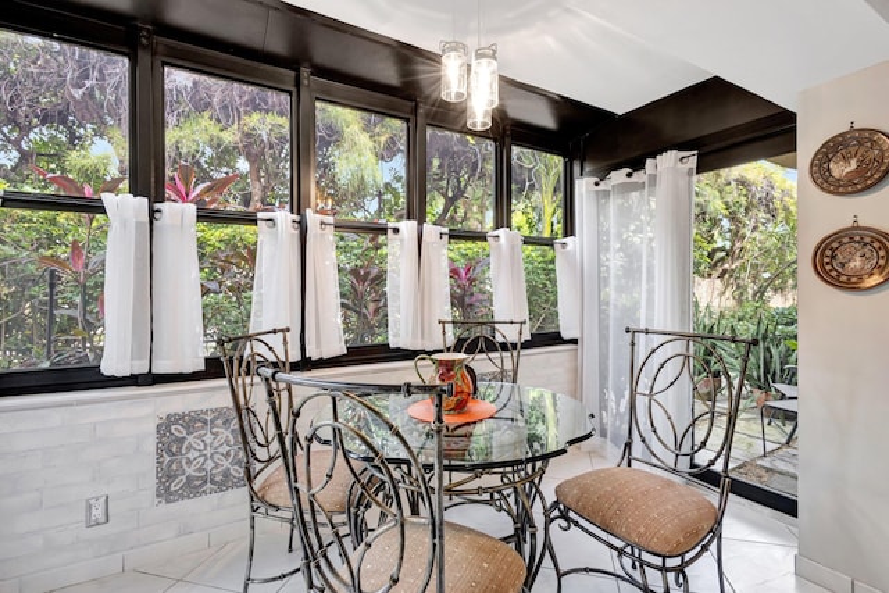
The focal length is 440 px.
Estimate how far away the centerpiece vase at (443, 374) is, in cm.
162.0
